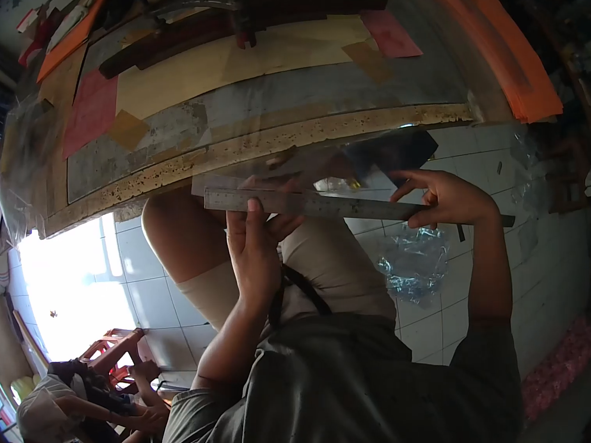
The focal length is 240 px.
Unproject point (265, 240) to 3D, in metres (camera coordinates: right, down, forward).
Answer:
(-0.038, 0.024, 0.303)

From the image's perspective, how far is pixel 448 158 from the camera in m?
1.23

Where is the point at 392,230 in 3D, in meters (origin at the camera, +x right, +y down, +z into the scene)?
(0.509, 0.047, 1.191)

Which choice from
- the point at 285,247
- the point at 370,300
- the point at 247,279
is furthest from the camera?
the point at 285,247

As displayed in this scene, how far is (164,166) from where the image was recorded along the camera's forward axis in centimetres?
28.8

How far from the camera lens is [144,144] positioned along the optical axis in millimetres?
282

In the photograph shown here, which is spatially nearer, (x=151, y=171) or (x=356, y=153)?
(x=151, y=171)

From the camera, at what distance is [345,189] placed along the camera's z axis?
1.18 m

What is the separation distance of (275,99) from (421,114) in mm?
221

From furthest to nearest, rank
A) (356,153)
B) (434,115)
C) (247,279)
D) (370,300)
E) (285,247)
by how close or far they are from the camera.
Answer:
(356,153)
(285,247)
(370,300)
(434,115)
(247,279)

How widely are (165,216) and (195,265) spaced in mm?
110

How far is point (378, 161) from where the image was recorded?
3.790 feet

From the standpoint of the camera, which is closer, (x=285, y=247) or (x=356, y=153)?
(x=285, y=247)

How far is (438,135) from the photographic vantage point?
120.2cm

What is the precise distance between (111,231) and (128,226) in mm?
137

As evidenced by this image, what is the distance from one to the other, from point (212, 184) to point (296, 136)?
12.3 cm

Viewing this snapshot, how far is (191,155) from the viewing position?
0.29 meters

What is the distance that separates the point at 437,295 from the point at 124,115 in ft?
5.13

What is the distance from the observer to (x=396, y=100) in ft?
0.99

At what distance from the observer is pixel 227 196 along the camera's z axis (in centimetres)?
28.9

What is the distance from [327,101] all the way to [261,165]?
5.03 inches

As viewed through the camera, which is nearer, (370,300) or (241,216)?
(241,216)

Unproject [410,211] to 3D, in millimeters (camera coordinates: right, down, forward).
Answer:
(168, -14, 322)
